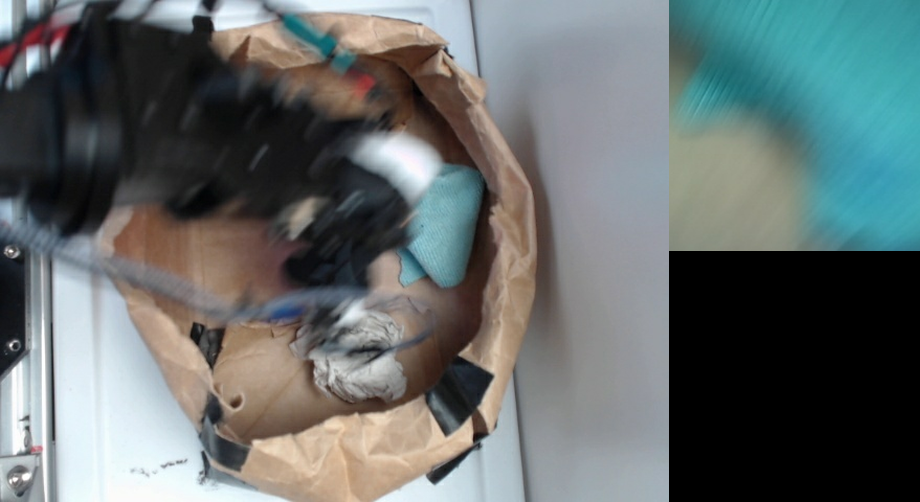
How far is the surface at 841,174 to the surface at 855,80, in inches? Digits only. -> 0.9
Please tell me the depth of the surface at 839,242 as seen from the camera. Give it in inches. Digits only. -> 4.1
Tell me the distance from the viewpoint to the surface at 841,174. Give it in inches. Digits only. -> 4.2
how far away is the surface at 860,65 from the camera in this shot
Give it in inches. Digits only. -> 4.1
